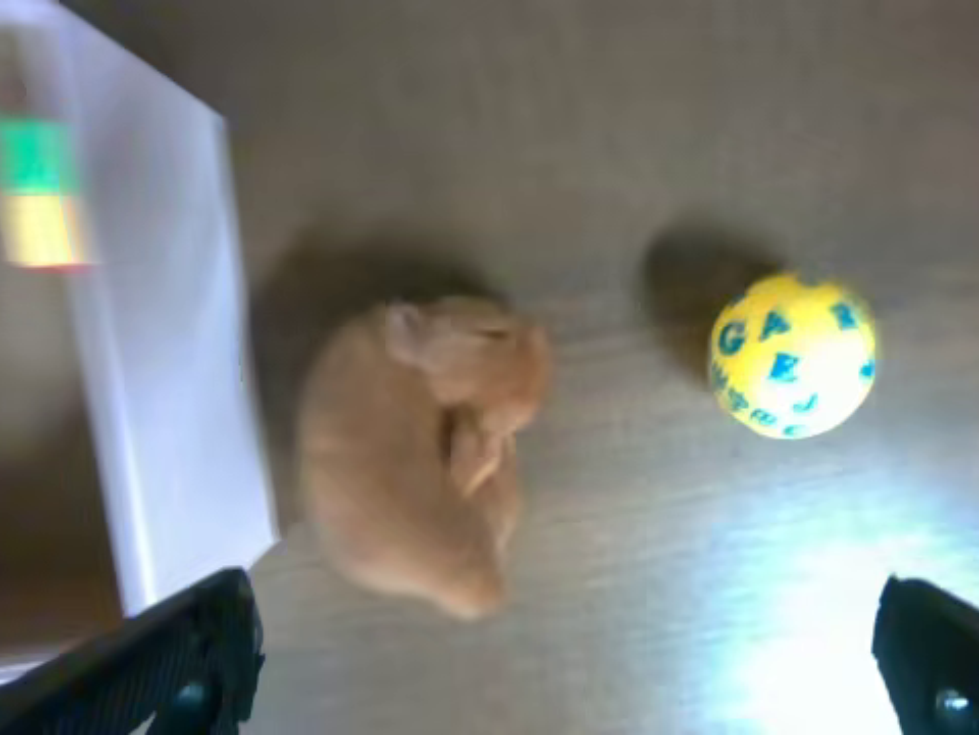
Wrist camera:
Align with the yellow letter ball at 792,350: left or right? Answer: right
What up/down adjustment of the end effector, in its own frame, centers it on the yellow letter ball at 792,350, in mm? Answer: down: 24 millimeters
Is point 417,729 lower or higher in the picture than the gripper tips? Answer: lower
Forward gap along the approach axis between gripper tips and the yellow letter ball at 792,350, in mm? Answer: about 151 millimeters
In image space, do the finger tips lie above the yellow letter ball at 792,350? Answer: no
